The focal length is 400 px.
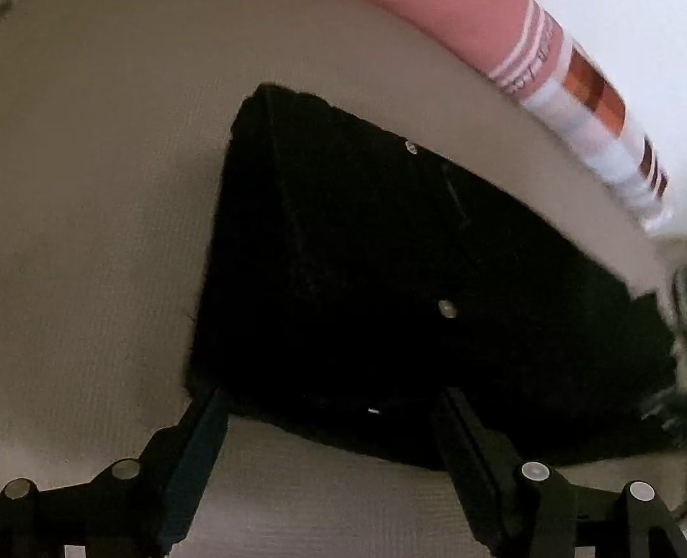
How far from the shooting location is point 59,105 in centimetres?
17.3

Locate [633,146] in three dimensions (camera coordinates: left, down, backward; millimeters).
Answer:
(-558, -254, -574)

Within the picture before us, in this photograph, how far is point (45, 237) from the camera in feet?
0.48

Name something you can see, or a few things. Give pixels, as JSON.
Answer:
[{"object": "pants", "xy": [391, 290]}]

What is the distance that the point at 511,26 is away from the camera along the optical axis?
452mm

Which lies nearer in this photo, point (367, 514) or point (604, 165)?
point (367, 514)

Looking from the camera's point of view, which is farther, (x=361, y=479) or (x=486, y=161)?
(x=486, y=161)

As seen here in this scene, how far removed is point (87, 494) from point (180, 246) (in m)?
0.14

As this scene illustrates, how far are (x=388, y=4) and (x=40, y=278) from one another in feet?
1.76

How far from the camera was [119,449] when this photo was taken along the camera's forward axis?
0.13 metres

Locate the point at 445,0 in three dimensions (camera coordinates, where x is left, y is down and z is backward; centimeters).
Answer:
(-14.5, -38.7, -43.8)

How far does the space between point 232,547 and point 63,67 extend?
29.3cm

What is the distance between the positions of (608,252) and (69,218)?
0.66m

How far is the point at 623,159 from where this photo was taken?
59.2cm

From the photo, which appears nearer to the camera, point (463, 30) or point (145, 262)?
point (145, 262)

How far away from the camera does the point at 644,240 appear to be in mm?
730

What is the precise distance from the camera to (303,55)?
0.31 metres

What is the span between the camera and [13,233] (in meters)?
0.14
